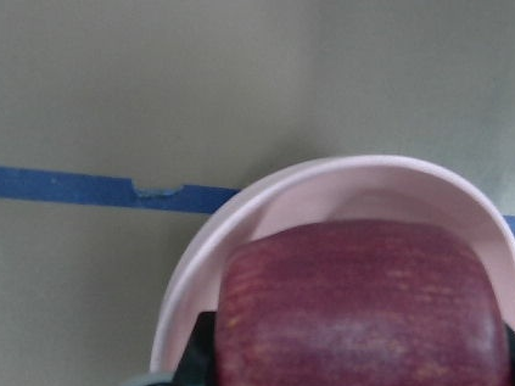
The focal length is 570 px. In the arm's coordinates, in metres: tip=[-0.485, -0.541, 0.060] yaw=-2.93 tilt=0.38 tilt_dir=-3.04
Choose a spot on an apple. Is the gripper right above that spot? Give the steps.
Apple: pixel (363, 365)
Going straight down, the gripper lands at: (347, 340)
Offset right in the image ≈ -0.011 m (as if seen from straight overhead; perspective puts the point's pixel right of the landing spot)
Offset up in the image ≈ 0.013 m (as if seen from straight overhead; perspective puts the point's pixel below the landing spot)
Image right, in the arm's axes = (cos(yaw), sin(yaw)) = (cos(-2.93), sin(-2.93)) = (-0.978, -0.210)
Image up, in the arm's axes = (-sin(yaw), cos(yaw)) = (0.210, -0.978)
Move = offset right × image right + offset up × image up = -0.011 × (-0.978, -0.210) + 0.013 × (0.210, -0.978) = (0.013, -0.010) m
New position = tip + move = (-0.485, -0.541) + (0.013, -0.010) = (-0.472, -0.551) m
Distance to move = √(0.013² + (-0.010)²) = 0.016 m
Lined up (within 0.02 m)? 0.016 < 0.02, so yes
